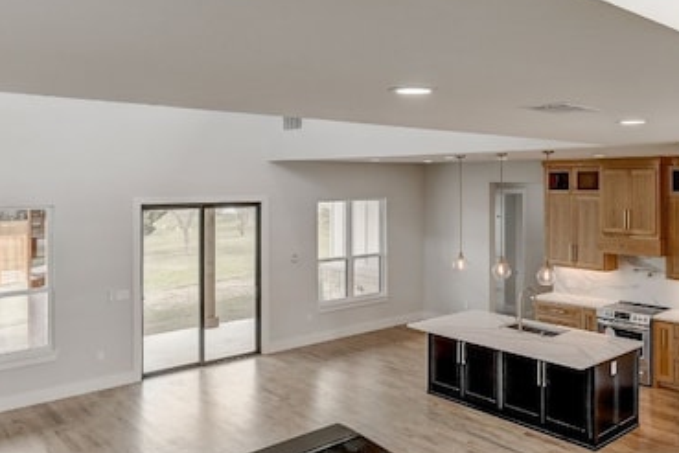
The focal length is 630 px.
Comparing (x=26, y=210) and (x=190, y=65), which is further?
(x=26, y=210)

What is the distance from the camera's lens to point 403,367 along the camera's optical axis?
8564mm

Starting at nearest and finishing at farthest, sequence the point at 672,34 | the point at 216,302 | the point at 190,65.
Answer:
the point at 672,34 → the point at 190,65 → the point at 216,302

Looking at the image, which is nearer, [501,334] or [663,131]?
[663,131]

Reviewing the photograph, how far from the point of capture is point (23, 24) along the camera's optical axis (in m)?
1.44

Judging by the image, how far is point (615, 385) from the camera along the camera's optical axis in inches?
234

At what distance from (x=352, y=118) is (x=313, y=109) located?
1.30 ft

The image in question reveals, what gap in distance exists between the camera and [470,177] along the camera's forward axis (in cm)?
1022

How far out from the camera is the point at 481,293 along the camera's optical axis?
1015 cm

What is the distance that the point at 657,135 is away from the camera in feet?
12.4

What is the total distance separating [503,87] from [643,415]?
228 inches

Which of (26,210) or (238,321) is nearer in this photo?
(26,210)

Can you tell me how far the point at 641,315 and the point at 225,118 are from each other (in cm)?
602

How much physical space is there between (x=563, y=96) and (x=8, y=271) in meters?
7.13

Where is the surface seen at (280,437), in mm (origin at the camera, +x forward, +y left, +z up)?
(6487, 538, -2048)

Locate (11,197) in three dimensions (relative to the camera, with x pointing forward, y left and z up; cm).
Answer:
(758, 351, 33)

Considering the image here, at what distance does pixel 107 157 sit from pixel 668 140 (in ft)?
21.1

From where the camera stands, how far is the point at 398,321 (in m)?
10.9

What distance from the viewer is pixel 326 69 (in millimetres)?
1819

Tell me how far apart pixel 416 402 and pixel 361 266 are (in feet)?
11.9

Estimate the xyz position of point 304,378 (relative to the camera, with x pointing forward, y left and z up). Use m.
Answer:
(8.31, 0.40, -1.91)

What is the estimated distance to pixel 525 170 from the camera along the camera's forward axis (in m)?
9.53

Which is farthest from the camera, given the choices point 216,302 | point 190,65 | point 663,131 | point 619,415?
point 216,302
